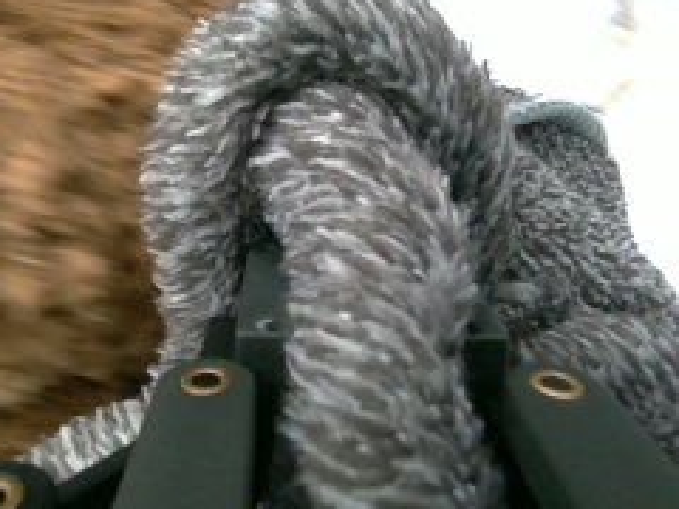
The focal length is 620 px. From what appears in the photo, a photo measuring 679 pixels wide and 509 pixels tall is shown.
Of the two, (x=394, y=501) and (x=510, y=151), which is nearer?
(x=394, y=501)

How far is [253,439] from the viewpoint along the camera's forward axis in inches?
2.48

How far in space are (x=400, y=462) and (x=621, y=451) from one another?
0.022m

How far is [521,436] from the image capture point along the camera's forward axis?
0.070 m

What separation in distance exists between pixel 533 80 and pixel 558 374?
17.2 cm

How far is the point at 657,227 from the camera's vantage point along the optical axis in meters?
0.187

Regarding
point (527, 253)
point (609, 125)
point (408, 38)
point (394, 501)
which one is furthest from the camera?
point (609, 125)

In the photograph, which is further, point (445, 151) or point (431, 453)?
point (445, 151)

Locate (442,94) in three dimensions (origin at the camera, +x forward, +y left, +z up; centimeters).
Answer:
(8.8, -1.4, 2.3)

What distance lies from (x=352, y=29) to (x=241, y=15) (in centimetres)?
1.5

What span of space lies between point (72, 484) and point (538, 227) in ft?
0.285

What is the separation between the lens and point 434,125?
3.50 inches

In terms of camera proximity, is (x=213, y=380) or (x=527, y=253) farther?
(x=527, y=253)

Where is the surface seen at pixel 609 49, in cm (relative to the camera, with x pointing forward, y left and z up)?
(22.6, -9.6, 7.3)

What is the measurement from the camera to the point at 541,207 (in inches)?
4.66

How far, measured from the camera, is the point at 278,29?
3.20 inches

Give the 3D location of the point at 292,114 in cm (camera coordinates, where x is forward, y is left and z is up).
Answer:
(8.4, 0.7, 1.9)

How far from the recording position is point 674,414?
94mm

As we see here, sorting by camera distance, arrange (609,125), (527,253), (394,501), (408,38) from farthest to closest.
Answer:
(609,125) > (527,253) > (408,38) > (394,501)

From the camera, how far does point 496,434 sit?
79 millimetres

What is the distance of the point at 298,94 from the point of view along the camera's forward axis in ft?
0.278

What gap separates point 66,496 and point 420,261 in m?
0.048

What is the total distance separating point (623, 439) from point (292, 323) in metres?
0.038
